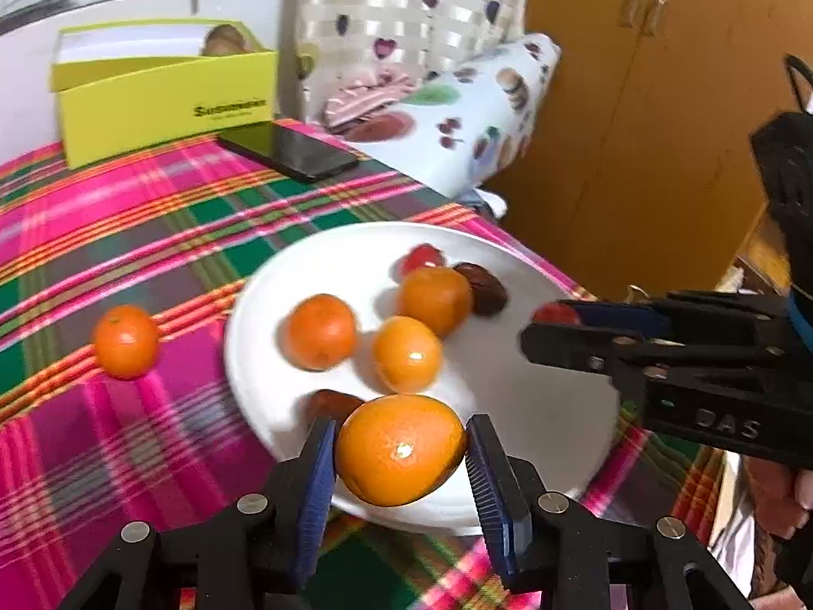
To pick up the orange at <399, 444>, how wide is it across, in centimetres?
about 3.6 centimetres
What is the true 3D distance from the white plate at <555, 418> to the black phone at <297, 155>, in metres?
about 0.321 metres
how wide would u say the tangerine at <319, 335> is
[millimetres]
about 36 millimetres
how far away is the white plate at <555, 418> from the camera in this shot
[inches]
about 7.6 inches
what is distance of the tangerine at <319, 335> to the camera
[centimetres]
about 17.5 centimetres
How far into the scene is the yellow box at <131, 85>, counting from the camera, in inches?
about 11.9 inches
